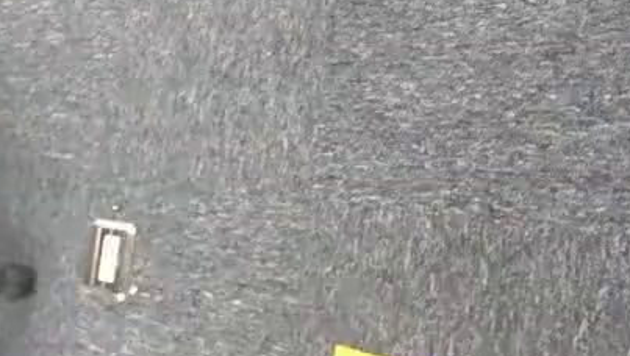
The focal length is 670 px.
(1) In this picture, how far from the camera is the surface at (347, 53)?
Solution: 0.757 m
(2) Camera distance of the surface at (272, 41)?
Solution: 0.845 m
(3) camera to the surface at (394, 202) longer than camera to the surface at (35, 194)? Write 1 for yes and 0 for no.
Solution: 0
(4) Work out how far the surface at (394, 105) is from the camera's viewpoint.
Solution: 0.706 m
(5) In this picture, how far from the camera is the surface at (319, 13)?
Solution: 0.792 m
